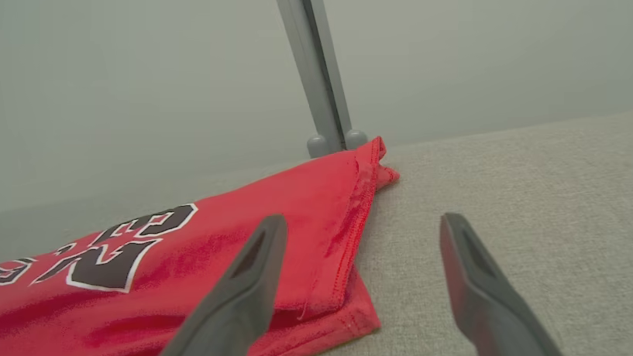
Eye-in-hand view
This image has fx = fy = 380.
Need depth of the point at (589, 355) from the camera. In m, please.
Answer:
Approximately 0.151 m.
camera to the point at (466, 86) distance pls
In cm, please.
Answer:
61.9 cm, roughly.
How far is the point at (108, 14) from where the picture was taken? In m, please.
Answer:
Estimated at 0.646 m.
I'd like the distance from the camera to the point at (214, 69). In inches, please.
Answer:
I'd estimate 26.4 in.
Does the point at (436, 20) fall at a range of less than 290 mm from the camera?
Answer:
No
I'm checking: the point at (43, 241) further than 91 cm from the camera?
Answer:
No
